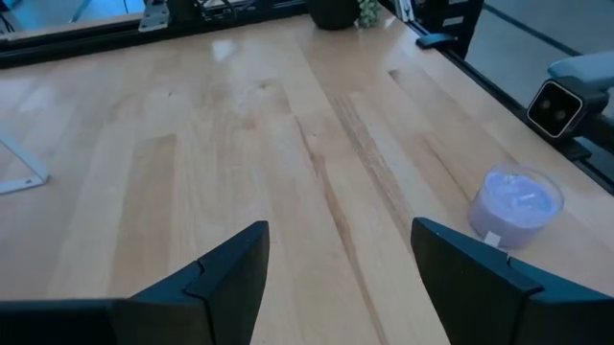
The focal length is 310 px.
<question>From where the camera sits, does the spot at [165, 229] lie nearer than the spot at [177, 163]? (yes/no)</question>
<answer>yes</answer>
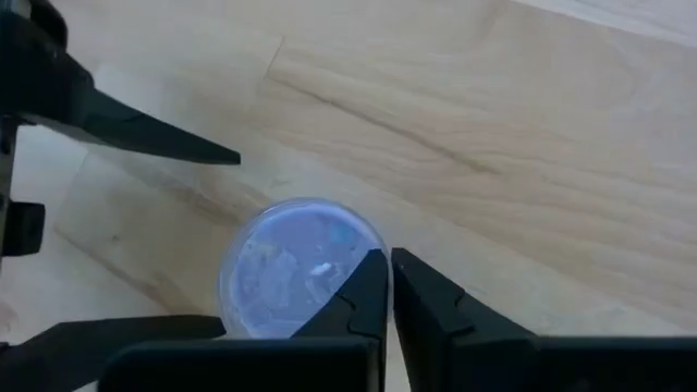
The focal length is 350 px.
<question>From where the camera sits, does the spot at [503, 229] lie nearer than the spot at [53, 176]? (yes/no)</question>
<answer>yes</answer>
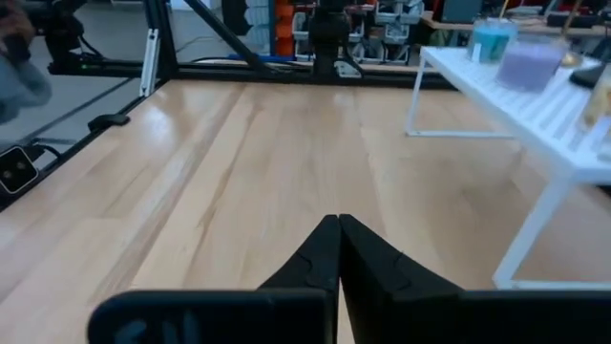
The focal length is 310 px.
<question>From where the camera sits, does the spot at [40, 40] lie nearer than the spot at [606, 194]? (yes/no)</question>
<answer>no</answer>
